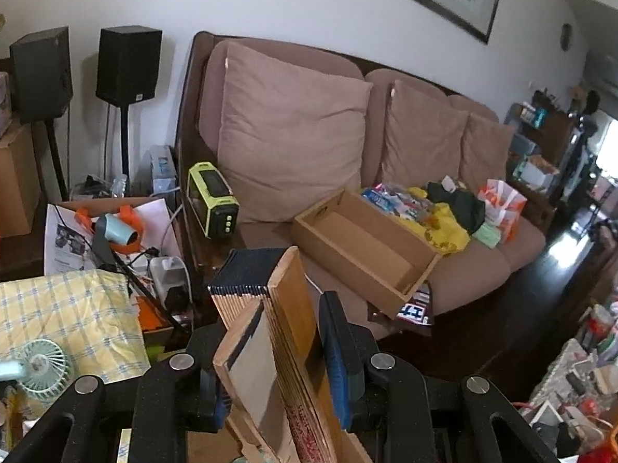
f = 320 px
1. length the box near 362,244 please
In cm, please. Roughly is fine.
38 centimeters
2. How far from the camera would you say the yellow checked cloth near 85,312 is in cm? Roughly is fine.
38 centimeters
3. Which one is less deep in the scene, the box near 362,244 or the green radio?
the green radio
